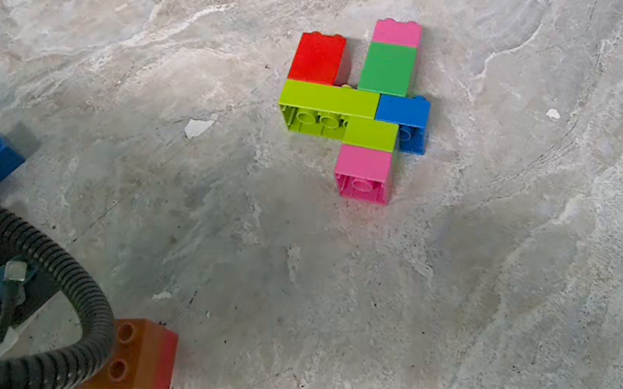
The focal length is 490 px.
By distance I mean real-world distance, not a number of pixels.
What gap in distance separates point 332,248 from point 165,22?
0.234 meters

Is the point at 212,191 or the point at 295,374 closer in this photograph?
the point at 295,374

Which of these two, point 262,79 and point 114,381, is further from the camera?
point 262,79

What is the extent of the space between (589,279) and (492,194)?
72 millimetres

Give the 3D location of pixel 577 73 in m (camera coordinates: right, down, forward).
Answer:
(0.194, -0.082, 0.334)

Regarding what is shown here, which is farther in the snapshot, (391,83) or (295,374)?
(391,83)

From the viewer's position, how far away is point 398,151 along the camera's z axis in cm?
32.6

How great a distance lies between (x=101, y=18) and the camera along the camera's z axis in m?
0.416

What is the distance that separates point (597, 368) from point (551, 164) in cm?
11.9

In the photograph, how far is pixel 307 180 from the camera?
1.071 feet

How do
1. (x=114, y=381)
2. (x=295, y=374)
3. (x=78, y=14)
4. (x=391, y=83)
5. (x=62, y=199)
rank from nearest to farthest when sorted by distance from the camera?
(x=114, y=381) < (x=295, y=374) < (x=391, y=83) < (x=62, y=199) < (x=78, y=14)

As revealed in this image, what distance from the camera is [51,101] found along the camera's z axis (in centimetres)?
38.2

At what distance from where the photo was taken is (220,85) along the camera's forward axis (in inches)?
14.53

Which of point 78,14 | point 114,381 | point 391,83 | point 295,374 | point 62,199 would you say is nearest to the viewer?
point 114,381

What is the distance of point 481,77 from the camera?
0.344 meters

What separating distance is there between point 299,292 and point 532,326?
135 mm

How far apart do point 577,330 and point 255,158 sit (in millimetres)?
221

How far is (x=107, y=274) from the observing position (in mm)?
316

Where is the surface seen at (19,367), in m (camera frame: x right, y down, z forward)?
(-0.071, 0.039, 0.129)

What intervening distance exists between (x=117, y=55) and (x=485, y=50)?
0.944 feet

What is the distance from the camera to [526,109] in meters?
0.327

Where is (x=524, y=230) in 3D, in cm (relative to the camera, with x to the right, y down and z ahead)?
(13.3, 2.0, 29.2)

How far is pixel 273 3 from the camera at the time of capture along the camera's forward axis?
0.400m
